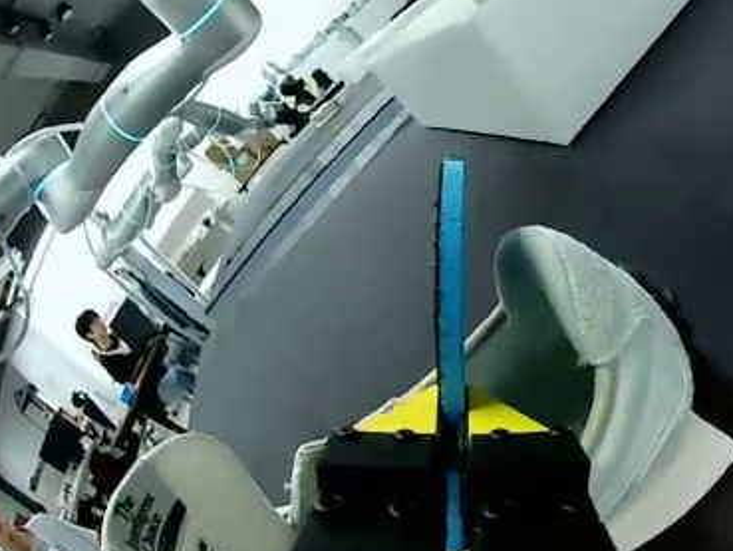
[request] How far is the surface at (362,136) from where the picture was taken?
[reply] approx. 107cm
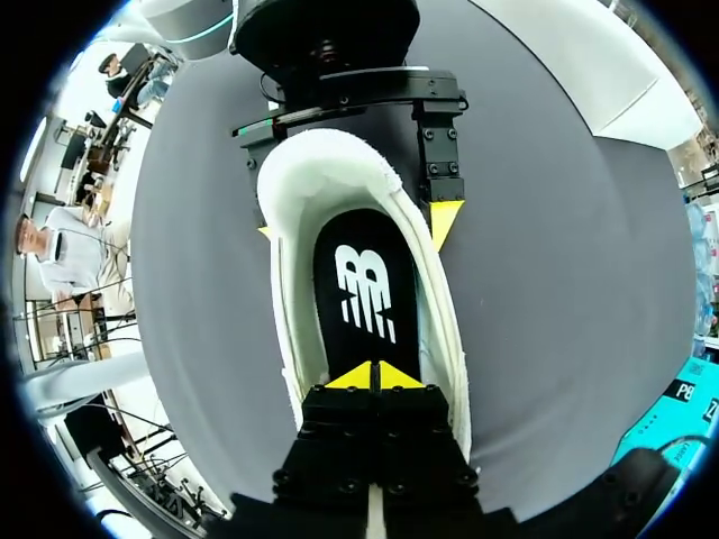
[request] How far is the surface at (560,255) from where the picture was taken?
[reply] approx. 15cm
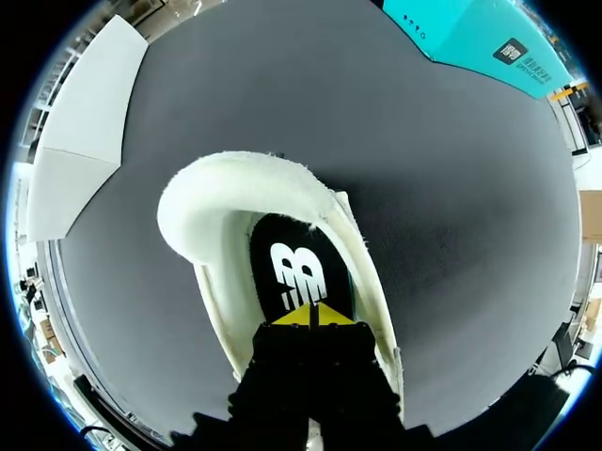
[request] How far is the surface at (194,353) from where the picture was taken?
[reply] approx. 16cm
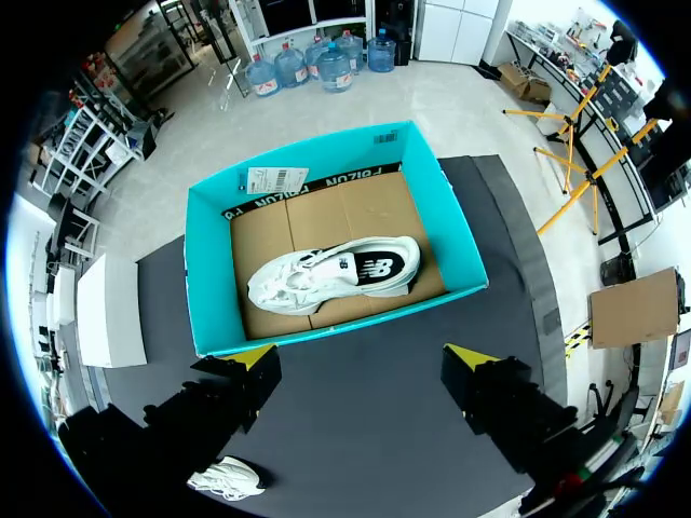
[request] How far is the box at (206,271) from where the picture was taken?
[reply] approx. 32cm
